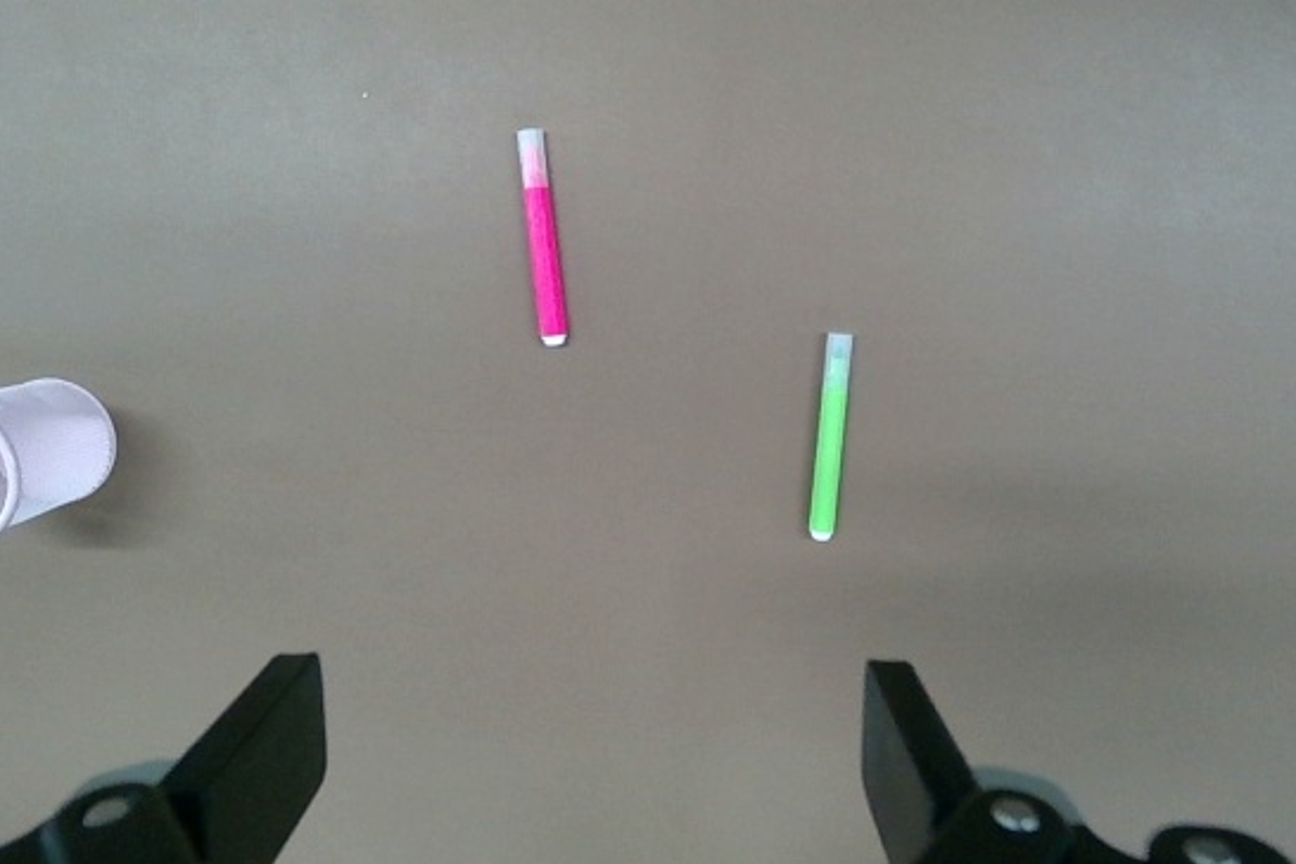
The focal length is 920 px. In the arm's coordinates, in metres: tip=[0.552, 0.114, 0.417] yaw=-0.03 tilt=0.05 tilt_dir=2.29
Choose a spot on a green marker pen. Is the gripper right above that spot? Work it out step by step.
Green marker pen: at (836, 357)
Spot straight below the gripper: (663, 387)
Offset right in the image ≈ 0.107 m
Offset up in the image ≈ 0.019 m
Image right, in the arm's axes = (cos(yaw), sin(yaw)) = (cos(-0.03), sin(-0.03)) = (1.000, -0.030)
Image up, in the arm's axes = (-sin(yaw), cos(yaw)) = (0.030, 1.000)
Move = offset right × image right + offset up × image up = 0.107 × (1.000, -0.030) + 0.019 × (0.030, 1.000) = (0.108, 0.016) m
Target = tip + move = (0.552, 0.114) + (0.108, 0.016) = (0.660, 0.130) m
Length of the move = √(0.108² + 0.016²) = 0.109 m
Lined up (within 0.02 m)? 0.109 ≥ 0.02, so no
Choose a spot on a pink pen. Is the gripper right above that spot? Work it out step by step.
Pink pen: at (530, 141)
Spot straight below the gripper: (663, 387)
Offset right in the image ≈ -0.080 m
Offset up in the image ≈ 0.154 m
Image right, in the arm's axes = (cos(yaw), sin(yaw)) = (cos(-0.03), sin(-0.03)) = (1.000, -0.030)
Image up, in the arm's axes = (-sin(yaw), cos(yaw)) = (0.030, 1.000)
Move = offset right × image right + offset up × image up = -0.080 × (1.000, -0.030) + 0.154 × (0.030, 1.000) = (-0.075, 0.156) m
Target = tip + move = (0.552, 0.114) + (-0.075, 0.156) = (0.477, 0.270) m
Length of the move = √((-0.075)² + 0.156²) = 0.173 m
Lined up (within 0.02 m)? 0.173 ≥ 0.02, so no
